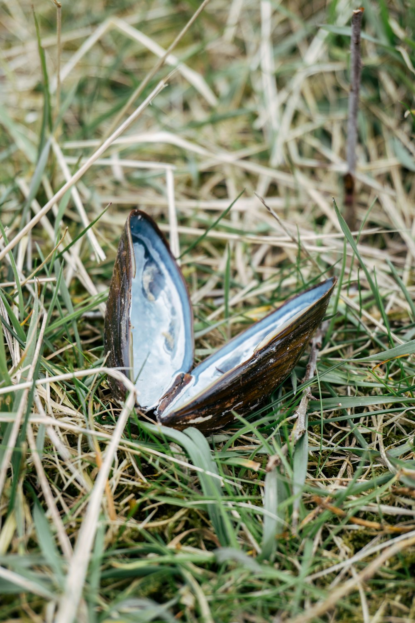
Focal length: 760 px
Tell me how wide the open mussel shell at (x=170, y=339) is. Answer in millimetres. 75 mm
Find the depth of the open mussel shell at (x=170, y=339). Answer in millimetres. 272 mm
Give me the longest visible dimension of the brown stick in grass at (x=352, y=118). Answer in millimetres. 89 mm
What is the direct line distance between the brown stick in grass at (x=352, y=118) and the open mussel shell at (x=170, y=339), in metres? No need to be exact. 0.12 m
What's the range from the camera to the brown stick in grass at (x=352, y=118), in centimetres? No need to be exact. 31 cm
